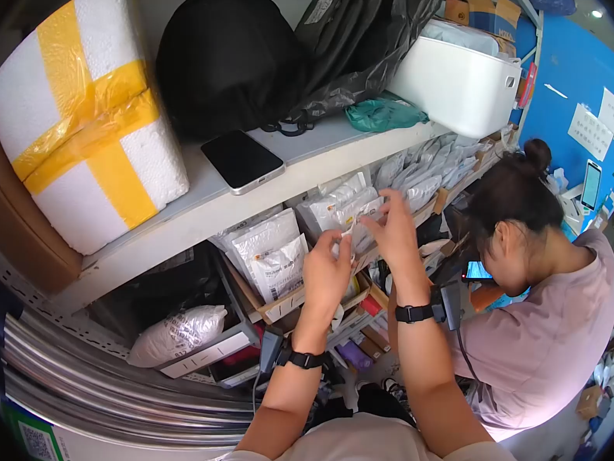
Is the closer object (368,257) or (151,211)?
(151,211)

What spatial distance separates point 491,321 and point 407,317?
14.0 cm

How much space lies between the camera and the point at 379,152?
34.6 cm

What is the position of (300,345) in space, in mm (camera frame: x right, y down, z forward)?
(-10, 171, 325)

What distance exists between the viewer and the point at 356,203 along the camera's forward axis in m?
0.41

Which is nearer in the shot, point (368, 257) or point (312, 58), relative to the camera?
point (312, 58)

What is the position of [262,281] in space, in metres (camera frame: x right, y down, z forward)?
(-0.074, 0.084, 0.385)

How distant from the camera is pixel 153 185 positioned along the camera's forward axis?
22.1 centimetres

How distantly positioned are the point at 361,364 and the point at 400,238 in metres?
1.13

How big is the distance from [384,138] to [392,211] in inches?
4.57

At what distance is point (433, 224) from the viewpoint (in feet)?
2.42

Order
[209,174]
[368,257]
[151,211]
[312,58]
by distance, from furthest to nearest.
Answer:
[368,257] > [312,58] > [209,174] > [151,211]

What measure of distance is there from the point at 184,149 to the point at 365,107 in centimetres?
27.7

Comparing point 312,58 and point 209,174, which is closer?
point 209,174

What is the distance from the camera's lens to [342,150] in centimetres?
30.6

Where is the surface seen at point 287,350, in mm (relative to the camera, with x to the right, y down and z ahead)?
(-28, 174, 316)

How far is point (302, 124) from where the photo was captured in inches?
13.16

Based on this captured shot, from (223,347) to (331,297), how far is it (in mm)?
220

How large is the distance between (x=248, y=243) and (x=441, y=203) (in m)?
0.49

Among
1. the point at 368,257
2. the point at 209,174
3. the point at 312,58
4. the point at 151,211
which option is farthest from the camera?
the point at 368,257

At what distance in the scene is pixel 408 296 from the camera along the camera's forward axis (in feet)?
1.05

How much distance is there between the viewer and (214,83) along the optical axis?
0.26 meters

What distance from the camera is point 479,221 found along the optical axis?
0.37 m
